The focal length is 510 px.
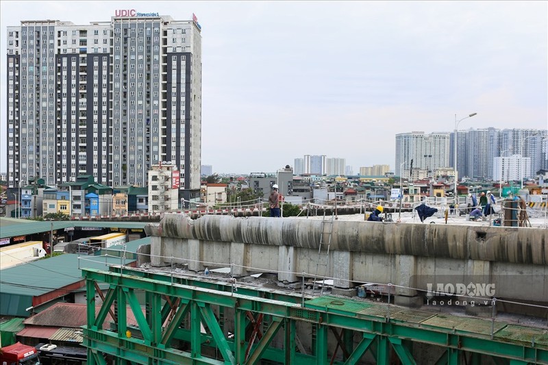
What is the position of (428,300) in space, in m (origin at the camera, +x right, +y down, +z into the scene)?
(3.16, 2.43, 10.50)

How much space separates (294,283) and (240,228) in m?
1.99

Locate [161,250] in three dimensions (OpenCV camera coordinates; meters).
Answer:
(-3.24, 1.97, 14.72)

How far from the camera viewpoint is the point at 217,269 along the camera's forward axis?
14109 mm

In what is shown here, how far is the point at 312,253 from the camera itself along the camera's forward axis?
11.9 metres

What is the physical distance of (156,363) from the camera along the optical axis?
11.8 metres

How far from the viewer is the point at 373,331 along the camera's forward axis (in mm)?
9031

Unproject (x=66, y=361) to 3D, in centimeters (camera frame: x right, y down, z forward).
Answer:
(-913, 790, 2258)

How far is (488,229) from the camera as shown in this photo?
986 centimetres

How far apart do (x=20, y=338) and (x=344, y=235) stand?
20.4 metres

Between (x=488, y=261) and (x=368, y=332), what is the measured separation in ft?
9.24

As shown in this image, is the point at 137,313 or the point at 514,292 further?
the point at 137,313

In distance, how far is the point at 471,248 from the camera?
9852 millimetres

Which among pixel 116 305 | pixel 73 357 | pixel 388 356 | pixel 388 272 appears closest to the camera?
pixel 388 356

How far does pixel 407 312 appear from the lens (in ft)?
31.6

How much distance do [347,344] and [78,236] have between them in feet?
205

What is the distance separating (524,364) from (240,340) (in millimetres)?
5211

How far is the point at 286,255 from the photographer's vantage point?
12.2m

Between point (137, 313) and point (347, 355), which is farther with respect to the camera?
point (137, 313)

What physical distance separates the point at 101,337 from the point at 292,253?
5530 millimetres

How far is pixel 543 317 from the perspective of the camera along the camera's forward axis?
31.2ft

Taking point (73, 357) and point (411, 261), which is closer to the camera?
point (411, 261)

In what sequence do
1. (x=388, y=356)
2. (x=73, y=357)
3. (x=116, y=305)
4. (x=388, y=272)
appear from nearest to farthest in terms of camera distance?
(x=388, y=356), (x=388, y=272), (x=116, y=305), (x=73, y=357)
